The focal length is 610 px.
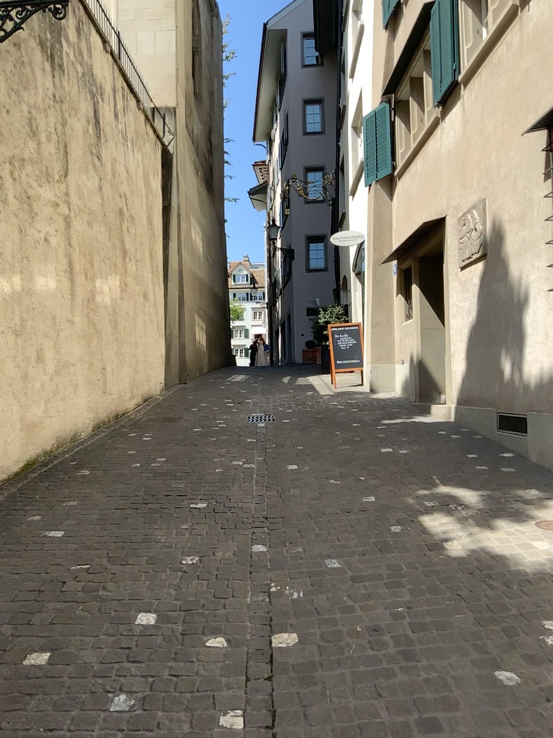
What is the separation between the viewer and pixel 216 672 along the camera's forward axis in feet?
8.17

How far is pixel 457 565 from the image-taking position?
3373mm

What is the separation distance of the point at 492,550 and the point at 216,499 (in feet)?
6.62

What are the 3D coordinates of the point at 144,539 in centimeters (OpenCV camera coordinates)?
(-83, 108, 384)

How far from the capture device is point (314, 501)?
14.9 feet

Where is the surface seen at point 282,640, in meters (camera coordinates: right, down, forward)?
(0.02, 1.20, 2.70)

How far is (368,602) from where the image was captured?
2996 mm

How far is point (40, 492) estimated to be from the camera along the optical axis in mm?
4789

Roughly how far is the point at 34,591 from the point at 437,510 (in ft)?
8.54

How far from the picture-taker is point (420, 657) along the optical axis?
252cm

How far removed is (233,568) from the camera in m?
3.44

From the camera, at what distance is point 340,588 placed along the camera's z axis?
3158 millimetres

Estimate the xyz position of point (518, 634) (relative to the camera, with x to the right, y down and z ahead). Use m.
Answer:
(1.05, 1.16, 2.67)

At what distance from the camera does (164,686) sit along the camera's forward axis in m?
2.39

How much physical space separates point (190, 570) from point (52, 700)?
1179 mm
